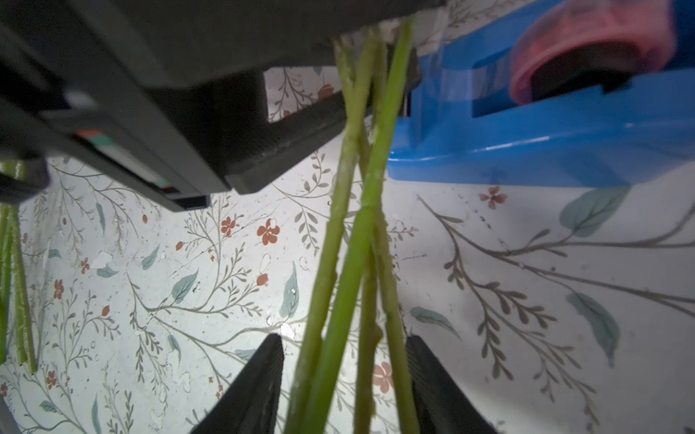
TCP aim correction toward the small blue plastic tape dispenser:
3.0 in to the right, 3.0 in up
distance camera to the small blue plastic tape dispenser:
2.8 in
